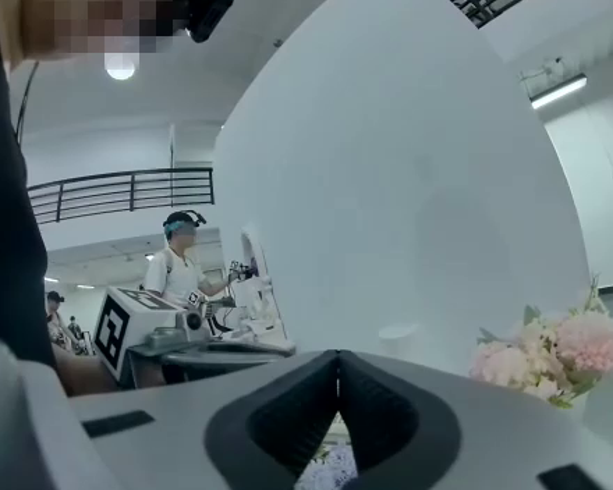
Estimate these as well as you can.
The camera sees the surface at 389,295 at a depth of 53.8 cm.
The camera sees the surface at 482,128 at a depth of 27.7 cm.
The camera sees the surface at 252,95 at a depth of 148.8 cm.
